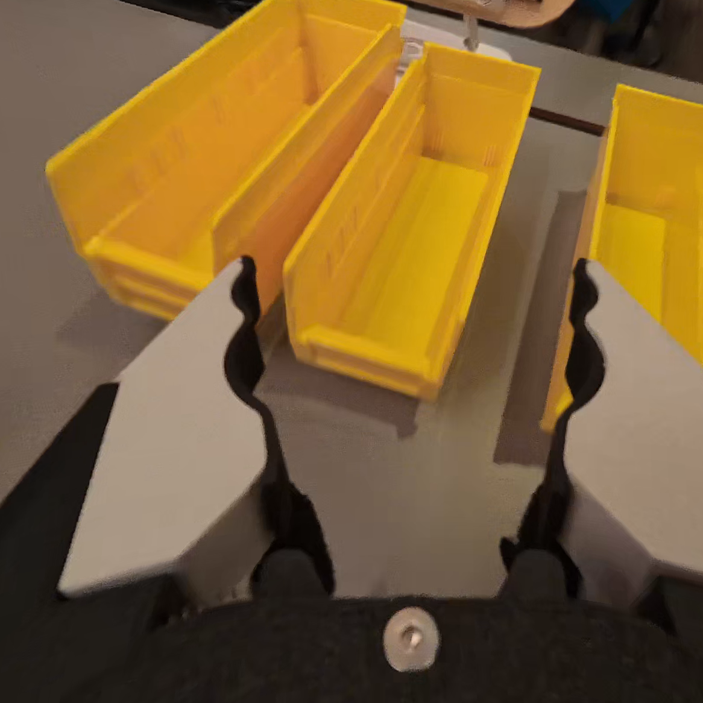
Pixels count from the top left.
> Range to the spot at pixel (353, 682), in mm? Digits only.
50
> From where the camera is, is the spot at pixel (223, 41) the more distant one compared to the spot at pixel (584, 197)?
No.
> From where this photo was taken, how far away is the spot at pixel (35, 491), in mm? Digits only.
78
